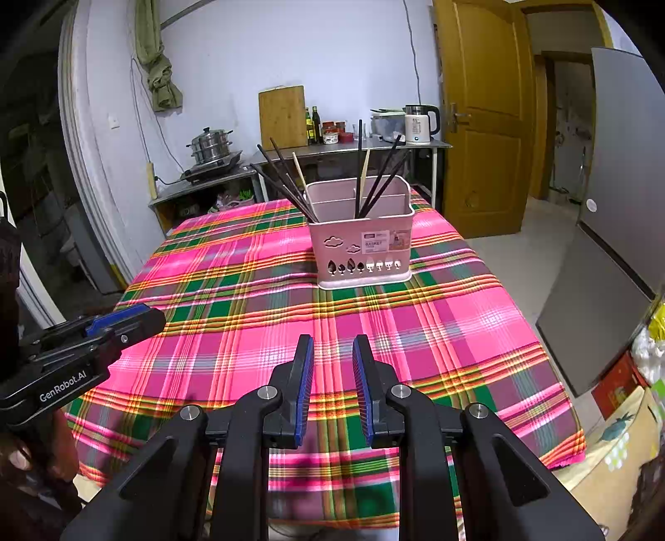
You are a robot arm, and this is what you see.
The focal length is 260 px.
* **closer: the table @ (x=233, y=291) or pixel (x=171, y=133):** table @ (x=233, y=291)
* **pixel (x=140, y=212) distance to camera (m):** 1.18
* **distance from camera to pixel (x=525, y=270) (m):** 1.38
